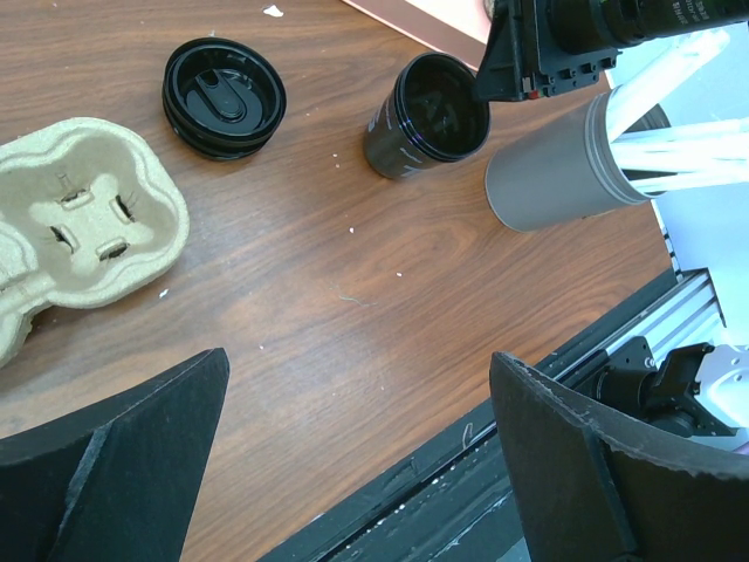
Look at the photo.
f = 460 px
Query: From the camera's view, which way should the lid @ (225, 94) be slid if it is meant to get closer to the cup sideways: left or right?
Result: right
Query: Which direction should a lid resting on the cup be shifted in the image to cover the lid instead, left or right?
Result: left
